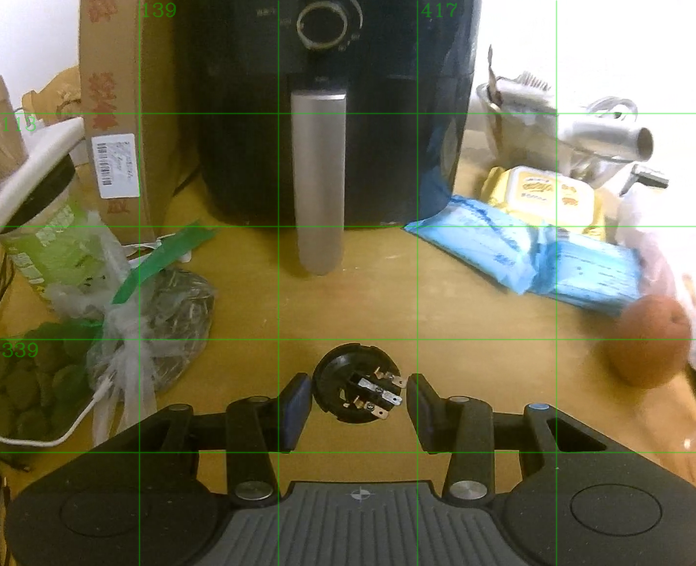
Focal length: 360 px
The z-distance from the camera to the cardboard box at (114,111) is 0.21 m.
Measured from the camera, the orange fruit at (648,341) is 0.20 m away.
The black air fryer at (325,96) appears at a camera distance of 0.19 m.
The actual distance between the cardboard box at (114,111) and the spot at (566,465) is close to 0.32 m.
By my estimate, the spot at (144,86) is 0.21 m from the camera.
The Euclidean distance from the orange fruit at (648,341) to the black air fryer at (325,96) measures 0.28 m.
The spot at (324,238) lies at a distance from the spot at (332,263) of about 0.02 m.
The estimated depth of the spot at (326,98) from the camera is 0.19 m.
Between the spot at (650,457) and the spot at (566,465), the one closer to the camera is the spot at (566,465).
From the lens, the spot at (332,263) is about 0.26 m away.
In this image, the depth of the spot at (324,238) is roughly 0.25 m.
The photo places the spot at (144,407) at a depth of 0.21 m.
